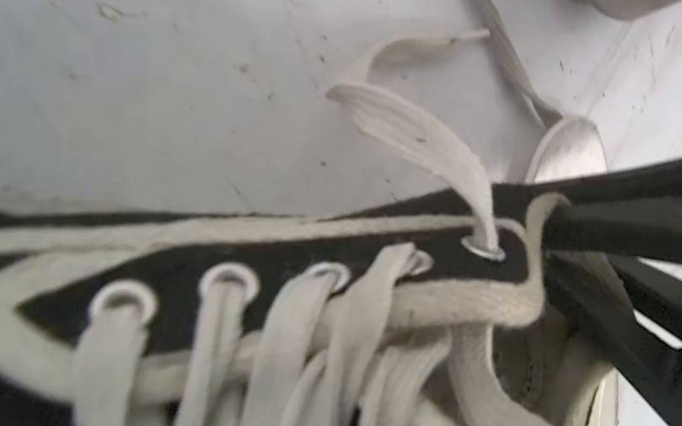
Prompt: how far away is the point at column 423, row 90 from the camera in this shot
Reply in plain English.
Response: The distance between the lens and the point at column 423, row 90 is 19.8 centimeters.

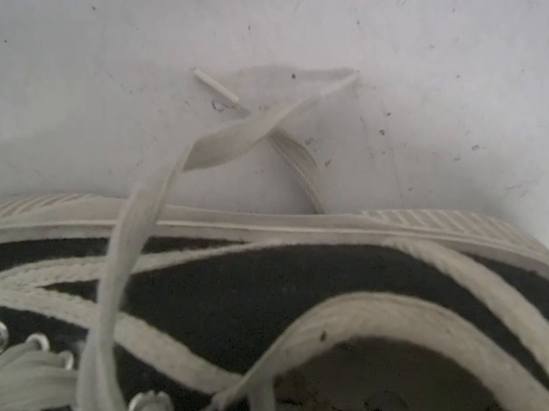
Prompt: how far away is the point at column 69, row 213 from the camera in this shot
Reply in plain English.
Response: The distance between the lens and the point at column 69, row 213 is 10.5 centimeters.

